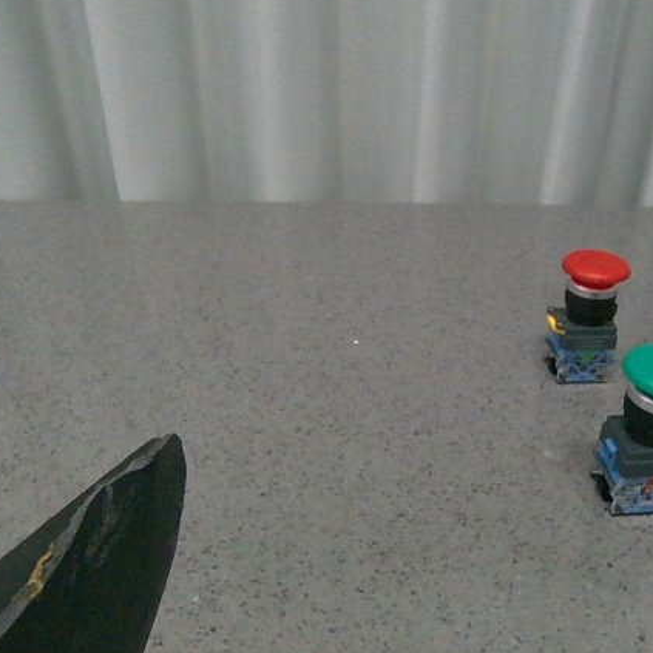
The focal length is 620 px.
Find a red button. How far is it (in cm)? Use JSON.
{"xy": [596, 270], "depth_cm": 34.6}
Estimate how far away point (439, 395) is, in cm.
36.7
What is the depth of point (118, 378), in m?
0.380
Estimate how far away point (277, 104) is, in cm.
61.7
